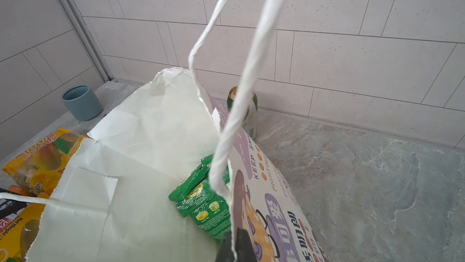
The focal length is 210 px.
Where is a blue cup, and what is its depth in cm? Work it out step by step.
Position in the image: (80, 99)
Edge pixels: (72, 87), (91, 118)
Size in the image = √((91 − 72)² + (118 − 87)²) = 36 px
True size ≈ 10.0 cm
Distance from the camera = focal length × true size / size in the image = 210 × 10.0 / 36 = 58.3 cm
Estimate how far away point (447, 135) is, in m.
0.456
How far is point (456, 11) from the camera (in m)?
0.333
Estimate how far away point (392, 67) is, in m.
0.417
